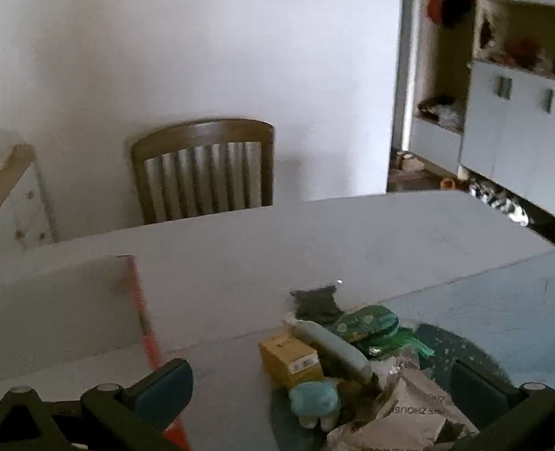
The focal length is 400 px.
Operator: What's the depth of the yellow box at (289, 359) in this frame? No need to be exact.
Robot: Approximately 31 cm
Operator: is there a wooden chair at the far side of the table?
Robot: Yes, there's a wooden chair with a slatted back there.
Operator: What depth does the camera see the spot at (316, 402) at? No need to be exact.
Robot: Approximately 29 cm
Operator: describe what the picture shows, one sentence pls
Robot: A gripper's dark fingers reach over a pale table with a pile of small items on it, with a wooden chair and white cabinets in the background.
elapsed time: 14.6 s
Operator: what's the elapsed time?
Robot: The elapsed time is 14.6 s.
Operator: Along the viewing direction, how far away is the pale tabletop at (380, 242)? No need to be exact.
Robot: Approximately 58 cm
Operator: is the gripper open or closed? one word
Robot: Open
